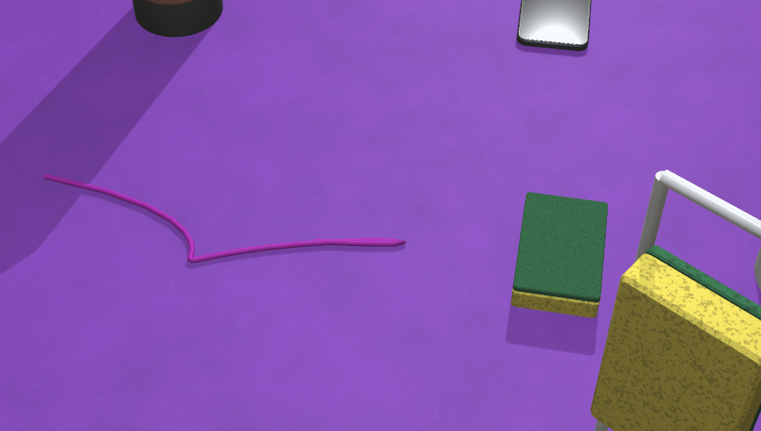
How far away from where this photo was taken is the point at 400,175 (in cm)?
107.0

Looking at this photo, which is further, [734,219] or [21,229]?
[21,229]

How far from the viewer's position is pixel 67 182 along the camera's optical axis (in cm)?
105.8

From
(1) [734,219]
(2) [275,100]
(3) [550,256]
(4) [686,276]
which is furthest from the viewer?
(2) [275,100]

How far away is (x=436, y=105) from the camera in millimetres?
1131

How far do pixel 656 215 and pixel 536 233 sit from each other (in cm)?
45.6

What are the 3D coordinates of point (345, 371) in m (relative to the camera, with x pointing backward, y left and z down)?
(-0.930, 0.027, 0.118)

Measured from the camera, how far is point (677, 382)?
1.812 ft

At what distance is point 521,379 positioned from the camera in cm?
92.5

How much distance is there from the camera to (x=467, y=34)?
3.940ft

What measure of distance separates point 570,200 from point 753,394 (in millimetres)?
498

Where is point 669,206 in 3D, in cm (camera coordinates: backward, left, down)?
(-104.5, -24.7, -0.7)

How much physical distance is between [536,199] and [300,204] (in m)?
0.200

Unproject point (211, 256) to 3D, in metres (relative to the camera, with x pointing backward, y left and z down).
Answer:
(-1.001, 0.138, 0.033)

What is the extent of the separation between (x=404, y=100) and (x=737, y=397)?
648 mm

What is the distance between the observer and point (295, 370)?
930 millimetres

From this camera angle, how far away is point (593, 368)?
3.057 ft

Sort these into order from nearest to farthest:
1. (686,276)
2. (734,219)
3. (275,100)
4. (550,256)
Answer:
(734,219) → (686,276) → (550,256) → (275,100)

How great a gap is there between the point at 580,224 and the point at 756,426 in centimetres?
21.0

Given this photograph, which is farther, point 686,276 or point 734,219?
point 686,276

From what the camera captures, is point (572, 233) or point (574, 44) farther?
point (574, 44)

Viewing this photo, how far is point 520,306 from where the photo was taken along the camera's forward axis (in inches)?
38.10

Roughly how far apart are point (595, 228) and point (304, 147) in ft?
0.891
